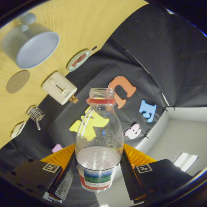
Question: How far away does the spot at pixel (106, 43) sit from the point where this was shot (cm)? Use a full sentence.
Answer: In camera coordinates, the spot at pixel (106, 43) has a depth of 80.7 cm.

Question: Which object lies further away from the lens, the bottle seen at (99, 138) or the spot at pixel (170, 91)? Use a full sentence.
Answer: Of the bottle seen at (99, 138) and the spot at pixel (170, 91), the one sitting further away is the spot at pixel (170, 91).

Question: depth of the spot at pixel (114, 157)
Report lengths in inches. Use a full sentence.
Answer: The distance between the lens and the spot at pixel (114, 157) is 3.5 in.

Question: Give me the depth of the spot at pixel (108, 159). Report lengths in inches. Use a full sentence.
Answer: The spot at pixel (108, 159) has a depth from the camera of 3.4 in.

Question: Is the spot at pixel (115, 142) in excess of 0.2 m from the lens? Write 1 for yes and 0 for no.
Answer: 0

